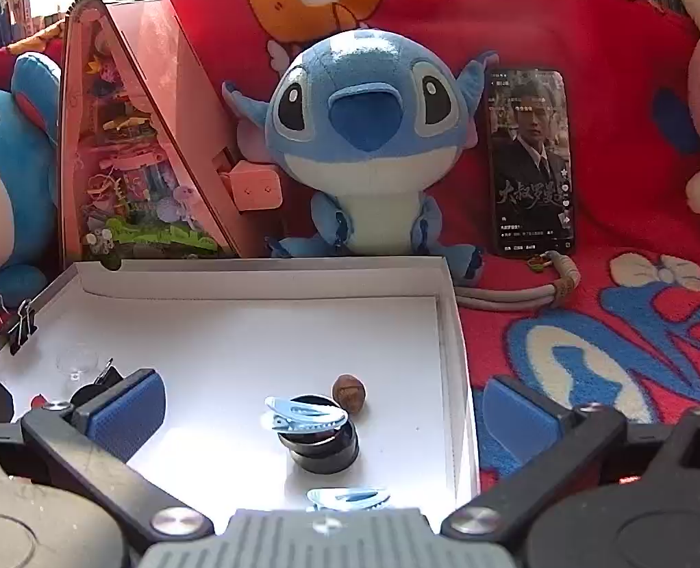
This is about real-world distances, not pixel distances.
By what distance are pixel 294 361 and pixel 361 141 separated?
148 millimetres

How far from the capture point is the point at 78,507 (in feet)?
0.18

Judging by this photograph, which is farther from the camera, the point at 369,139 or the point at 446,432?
the point at 369,139

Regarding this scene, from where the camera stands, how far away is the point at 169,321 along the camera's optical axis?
1.180 ft

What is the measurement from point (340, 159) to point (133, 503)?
29.7 cm

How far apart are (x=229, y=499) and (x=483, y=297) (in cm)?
22.2

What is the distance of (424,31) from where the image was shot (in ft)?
1.32

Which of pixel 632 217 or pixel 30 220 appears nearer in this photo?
pixel 30 220

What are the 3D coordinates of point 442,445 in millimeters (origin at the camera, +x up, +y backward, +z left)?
(-84, -252, -48)

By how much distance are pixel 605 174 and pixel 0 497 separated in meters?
0.47

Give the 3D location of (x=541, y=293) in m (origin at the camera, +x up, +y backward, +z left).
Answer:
(-0.008, -0.340, -0.134)

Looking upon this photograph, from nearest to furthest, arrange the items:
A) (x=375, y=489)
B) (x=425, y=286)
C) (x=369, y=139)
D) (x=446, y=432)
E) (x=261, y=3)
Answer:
(x=375, y=489)
(x=446, y=432)
(x=369, y=139)
(x=425, y=286)
(x=261, y=3)

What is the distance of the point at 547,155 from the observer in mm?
407

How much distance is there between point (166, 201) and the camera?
374mm

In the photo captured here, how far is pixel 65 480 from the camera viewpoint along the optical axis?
0.07m

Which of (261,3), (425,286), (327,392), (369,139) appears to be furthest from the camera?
(261,3)

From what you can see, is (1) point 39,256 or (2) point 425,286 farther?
(1) point 39,256

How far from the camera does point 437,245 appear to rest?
37.9 cm

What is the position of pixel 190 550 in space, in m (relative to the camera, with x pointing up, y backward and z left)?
(-0.031, -0.050, 0.018)

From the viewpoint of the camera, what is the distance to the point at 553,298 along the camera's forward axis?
343mm

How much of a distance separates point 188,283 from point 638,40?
441 millimetres

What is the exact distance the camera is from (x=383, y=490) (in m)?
0.23

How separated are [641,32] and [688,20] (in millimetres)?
73
